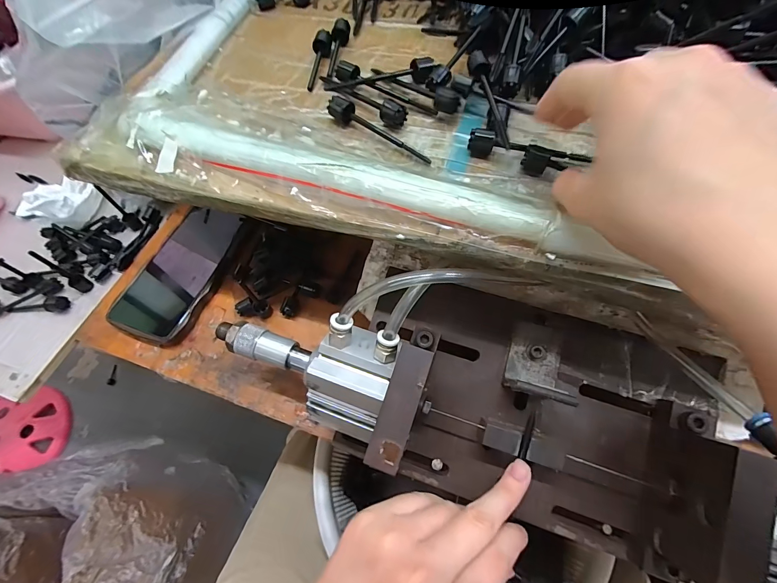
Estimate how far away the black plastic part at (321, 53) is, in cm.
28.5
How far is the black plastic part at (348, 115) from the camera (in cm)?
24.2
